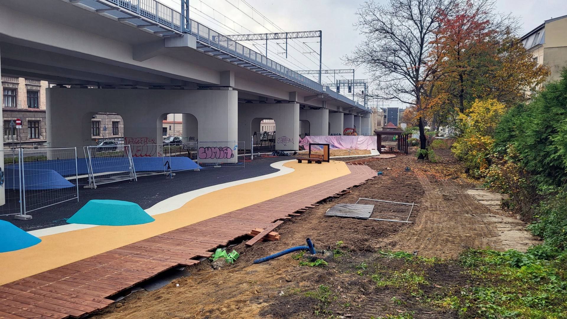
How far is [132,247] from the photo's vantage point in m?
8.32

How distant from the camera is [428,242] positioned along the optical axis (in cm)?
892

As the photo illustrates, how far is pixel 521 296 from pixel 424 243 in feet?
11.0

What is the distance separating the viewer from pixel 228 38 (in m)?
24.8

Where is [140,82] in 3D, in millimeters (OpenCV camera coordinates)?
(-11085, -5948, 31375)

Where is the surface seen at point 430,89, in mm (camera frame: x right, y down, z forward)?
(11755, -5564, 32469)

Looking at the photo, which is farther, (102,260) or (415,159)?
(415,159)

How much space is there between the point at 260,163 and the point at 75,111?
16101 millimetres

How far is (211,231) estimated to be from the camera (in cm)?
977

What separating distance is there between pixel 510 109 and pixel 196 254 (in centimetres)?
1913

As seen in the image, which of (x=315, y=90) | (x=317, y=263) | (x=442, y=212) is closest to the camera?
(x=317, y=263)

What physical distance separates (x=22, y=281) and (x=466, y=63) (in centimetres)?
2982

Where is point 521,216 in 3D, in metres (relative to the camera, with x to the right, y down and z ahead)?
(6.74, 1.60, 11.48)

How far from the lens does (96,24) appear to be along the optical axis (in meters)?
17.2

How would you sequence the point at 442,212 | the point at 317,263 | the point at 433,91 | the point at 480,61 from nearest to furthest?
the point at 317,263 < the point at 442,212 < the point at 480,61 < the point at 433,91

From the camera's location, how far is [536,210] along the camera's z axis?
35.0ft

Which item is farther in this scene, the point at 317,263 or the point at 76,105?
the point at 76,105

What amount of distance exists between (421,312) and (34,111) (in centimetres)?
5939

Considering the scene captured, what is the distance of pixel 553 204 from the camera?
9.20 metres

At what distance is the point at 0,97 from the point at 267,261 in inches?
417

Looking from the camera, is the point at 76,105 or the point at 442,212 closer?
the point at 442,212

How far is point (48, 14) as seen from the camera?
15375mm

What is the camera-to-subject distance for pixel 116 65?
23297mm
